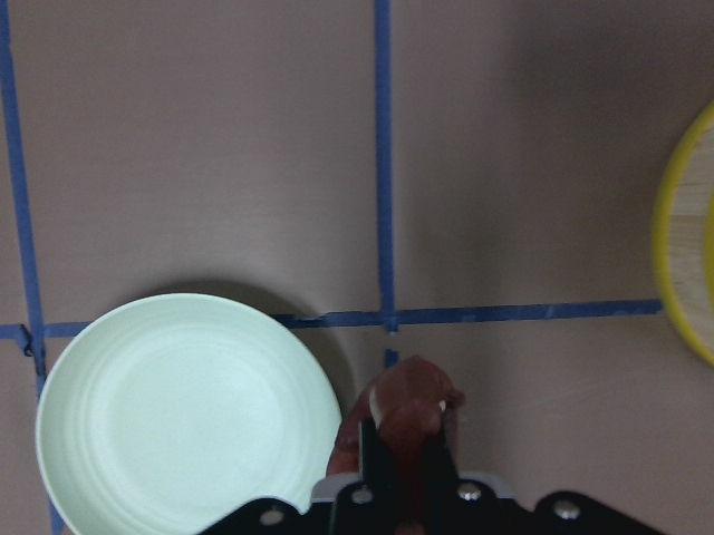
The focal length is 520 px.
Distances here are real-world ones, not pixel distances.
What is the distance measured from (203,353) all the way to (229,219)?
9.3cm

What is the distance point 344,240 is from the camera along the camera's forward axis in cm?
34.4

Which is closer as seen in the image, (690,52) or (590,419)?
(690,52)

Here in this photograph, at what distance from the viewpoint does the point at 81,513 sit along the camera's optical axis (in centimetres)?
34.9

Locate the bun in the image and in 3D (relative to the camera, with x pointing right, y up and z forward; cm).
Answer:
(408, 397), at (1.4, -3.8, 15.0)

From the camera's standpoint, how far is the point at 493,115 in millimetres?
329

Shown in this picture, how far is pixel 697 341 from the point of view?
1.107 feet

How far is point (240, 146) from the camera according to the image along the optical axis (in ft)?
1.102

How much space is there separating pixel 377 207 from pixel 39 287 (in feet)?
0.777

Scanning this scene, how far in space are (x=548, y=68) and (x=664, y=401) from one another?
0.238m

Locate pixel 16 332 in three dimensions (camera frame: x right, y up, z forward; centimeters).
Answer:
(-24.0, -4.6, 35.6)

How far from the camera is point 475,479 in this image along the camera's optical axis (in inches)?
4.75

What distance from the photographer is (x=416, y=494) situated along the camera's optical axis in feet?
0.450

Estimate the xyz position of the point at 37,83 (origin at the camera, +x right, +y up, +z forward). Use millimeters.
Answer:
(-210, 119, 333)

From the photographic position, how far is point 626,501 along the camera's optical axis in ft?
1.196

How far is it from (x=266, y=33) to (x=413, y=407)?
26.9cm

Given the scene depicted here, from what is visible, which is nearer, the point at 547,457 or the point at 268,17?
the point at 268,17

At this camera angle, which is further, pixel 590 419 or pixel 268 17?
pixel 590 419
